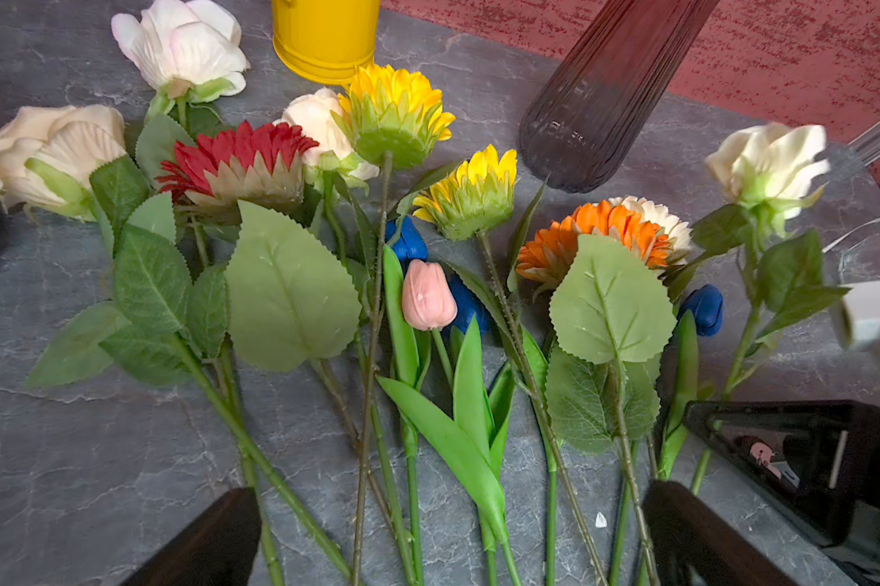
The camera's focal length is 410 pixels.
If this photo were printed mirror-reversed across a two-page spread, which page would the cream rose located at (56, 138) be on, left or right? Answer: right
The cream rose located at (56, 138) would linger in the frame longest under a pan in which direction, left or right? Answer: left
